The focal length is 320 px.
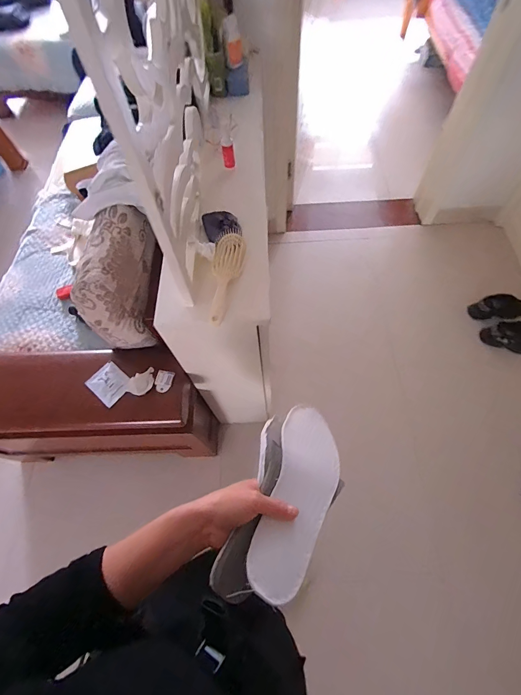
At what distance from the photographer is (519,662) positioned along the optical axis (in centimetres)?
122.9

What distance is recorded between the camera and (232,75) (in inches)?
41.38

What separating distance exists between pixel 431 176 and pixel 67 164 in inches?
82.27

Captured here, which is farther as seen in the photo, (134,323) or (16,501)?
(16,501)

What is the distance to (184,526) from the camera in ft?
1.149

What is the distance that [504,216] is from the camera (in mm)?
1813

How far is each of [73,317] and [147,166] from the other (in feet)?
2.992

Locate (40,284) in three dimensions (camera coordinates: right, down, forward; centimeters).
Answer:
(-87.9, -25.0, 129.5)

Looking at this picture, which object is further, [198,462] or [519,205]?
[519,205]

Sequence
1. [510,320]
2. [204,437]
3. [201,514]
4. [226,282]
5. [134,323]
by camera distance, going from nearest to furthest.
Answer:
[201,514]
[226,282]
[134,323]
[204,437]
[510,320]

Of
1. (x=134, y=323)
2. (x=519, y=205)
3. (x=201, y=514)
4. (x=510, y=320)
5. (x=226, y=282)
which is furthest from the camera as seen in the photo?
(x=519, y=205)

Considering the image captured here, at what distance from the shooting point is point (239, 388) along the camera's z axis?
1.368m

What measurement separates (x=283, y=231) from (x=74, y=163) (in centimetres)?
127.1

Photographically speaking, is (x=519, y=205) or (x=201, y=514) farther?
(x=519, y=205)

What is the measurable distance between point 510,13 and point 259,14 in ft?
3.111

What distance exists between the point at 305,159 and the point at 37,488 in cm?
222.3

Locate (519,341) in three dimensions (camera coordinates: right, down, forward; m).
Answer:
(1.226, -0.031, 1.538)

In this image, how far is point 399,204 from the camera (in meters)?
2.105

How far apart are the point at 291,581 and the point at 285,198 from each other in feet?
6.139

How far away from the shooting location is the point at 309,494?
0.402 meters

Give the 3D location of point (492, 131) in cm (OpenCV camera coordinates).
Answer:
(114.7, -106.6, 160.2)

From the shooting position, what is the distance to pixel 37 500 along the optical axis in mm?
1389

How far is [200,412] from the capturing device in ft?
4.361
